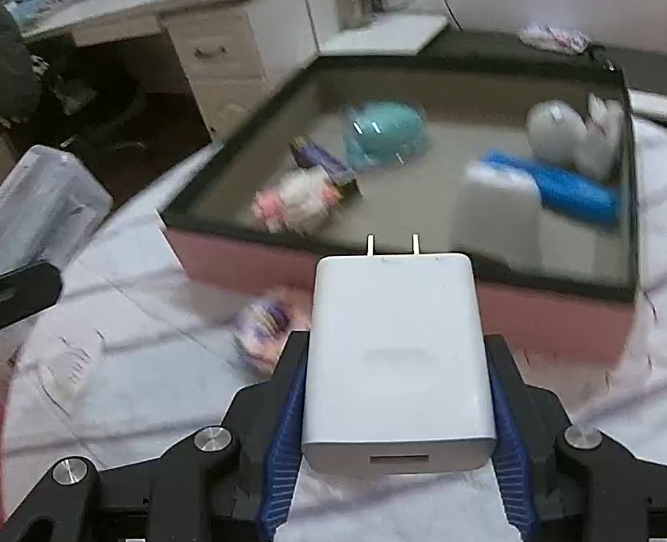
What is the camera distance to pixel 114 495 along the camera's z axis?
7.2cm

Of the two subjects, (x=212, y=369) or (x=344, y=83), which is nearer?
(x=212, y=369)

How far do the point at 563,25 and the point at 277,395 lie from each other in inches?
56.08

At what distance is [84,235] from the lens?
18.4 cm

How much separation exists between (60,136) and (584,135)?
191.4cm

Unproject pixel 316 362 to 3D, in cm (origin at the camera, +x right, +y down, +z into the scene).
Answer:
(-0.4, 2.0, 10.4)

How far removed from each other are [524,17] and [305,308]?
1.312 metres

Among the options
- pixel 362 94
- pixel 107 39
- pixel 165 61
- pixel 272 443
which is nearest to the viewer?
pixel 272 443

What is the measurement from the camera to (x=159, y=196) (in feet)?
1.377

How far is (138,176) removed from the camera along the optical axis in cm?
191.0

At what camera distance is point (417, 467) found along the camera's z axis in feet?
0.316

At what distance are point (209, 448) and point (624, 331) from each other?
0.644 ft

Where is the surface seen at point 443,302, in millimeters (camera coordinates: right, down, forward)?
(25, 7, 110)

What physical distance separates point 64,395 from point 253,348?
0.147 metres

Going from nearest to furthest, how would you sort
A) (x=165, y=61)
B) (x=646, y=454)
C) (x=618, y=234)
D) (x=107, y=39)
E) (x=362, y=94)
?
(x=646, y=454), (x=618, y=234), (x=362, y=94), (x=107, y=39), (x=165, y=61)

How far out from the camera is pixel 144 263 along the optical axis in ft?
1.175

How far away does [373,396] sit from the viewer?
0.097 metres

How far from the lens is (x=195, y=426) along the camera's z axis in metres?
0.254

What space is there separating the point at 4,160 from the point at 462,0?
224.4 centimetres

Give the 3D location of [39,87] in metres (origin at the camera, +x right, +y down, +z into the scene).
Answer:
(-1.075, -0.613, 1.434)

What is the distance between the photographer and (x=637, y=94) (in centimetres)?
90.2

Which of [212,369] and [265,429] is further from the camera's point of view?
[212,369]

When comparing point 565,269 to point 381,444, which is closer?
point 381,444
